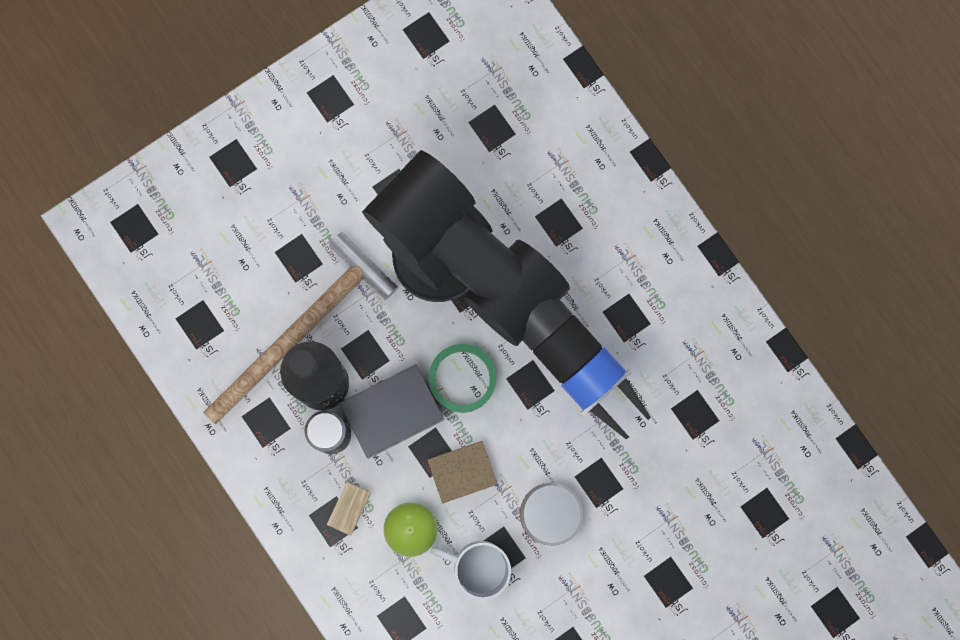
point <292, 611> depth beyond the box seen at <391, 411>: 3.0 ft
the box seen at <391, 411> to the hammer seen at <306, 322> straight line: 0.6 ft
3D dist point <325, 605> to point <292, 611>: 3.1 ft
